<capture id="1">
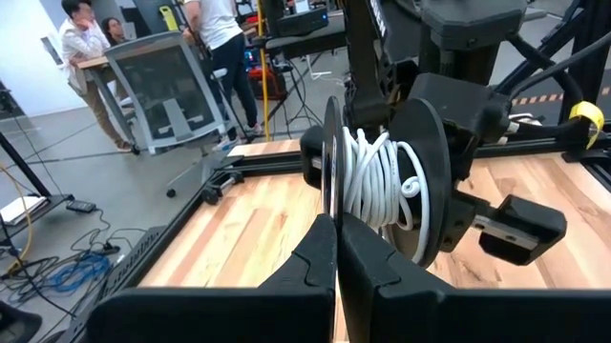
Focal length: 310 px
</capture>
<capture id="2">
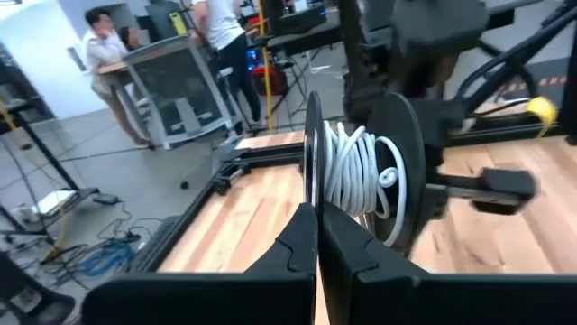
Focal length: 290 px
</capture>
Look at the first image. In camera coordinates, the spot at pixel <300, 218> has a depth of 0.58m.
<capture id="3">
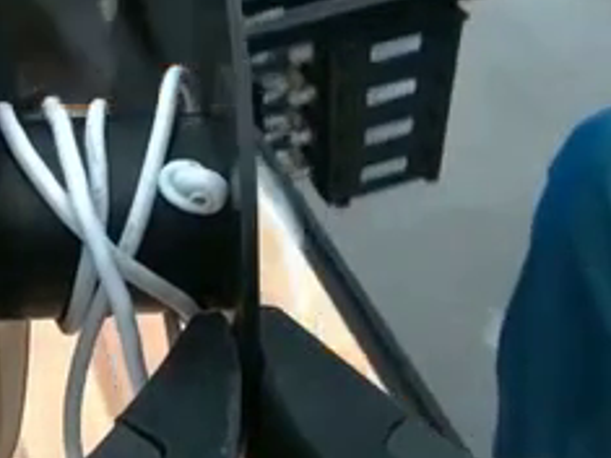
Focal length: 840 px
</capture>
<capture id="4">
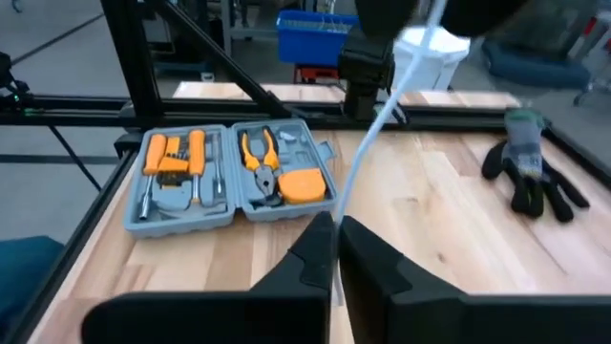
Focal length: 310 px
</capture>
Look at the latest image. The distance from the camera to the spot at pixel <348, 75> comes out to 0.50m.
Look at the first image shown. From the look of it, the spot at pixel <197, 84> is 2.10m from the camera.
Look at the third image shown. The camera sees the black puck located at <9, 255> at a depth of 0.12m.
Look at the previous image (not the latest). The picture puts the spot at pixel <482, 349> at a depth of 1.37m.
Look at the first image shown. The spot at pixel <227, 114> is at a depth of 2.32m.
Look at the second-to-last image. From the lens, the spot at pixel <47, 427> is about 0.43m away.
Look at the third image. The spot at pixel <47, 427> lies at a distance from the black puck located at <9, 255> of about 0.34m.
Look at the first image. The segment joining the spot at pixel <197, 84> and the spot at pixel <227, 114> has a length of 0.31m.
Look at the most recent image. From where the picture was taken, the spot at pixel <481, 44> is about 1.86m away.
